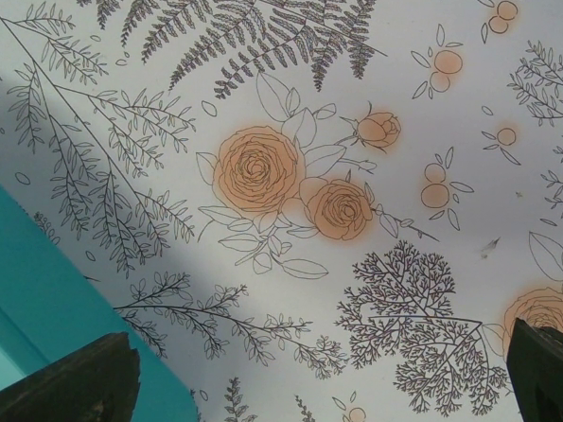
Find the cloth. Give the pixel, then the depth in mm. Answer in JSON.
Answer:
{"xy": [395, 217], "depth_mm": 176}

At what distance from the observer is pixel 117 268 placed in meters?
0.19

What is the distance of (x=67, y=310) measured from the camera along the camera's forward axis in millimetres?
162

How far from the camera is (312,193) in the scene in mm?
181

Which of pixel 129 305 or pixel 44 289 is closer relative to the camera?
pixel 44 289

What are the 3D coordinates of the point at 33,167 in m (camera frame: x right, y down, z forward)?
(-0.111, -0.020, 0.195)

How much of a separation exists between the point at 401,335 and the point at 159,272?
0.11 metres

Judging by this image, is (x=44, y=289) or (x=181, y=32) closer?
(x=44, y=289)

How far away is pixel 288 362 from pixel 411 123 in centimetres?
11.9

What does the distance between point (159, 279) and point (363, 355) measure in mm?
96

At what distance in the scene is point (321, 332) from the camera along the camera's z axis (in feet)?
0.58

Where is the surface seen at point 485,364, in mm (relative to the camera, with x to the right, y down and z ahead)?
(89, 67, 169)

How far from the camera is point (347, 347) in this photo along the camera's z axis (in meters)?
0.18

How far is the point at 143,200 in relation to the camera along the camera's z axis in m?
0.19

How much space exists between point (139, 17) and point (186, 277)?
0.398 ft

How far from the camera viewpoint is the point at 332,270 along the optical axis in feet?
0.58

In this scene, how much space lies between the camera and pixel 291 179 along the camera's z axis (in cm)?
18.2
